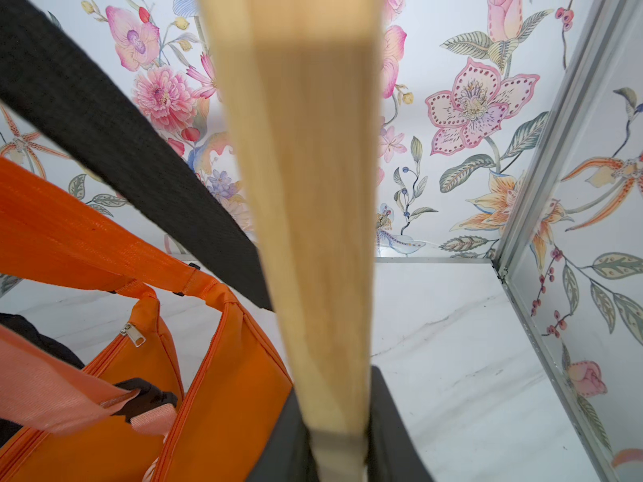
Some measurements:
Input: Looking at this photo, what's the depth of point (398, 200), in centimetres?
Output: approx. 57.8 cm
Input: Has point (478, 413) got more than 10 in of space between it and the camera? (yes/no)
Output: yes
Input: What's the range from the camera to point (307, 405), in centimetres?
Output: approx. 6.7 cm
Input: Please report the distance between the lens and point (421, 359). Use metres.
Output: approx. 0.448 m
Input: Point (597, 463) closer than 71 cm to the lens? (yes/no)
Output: yes
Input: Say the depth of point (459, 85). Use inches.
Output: approx. 16.9 in
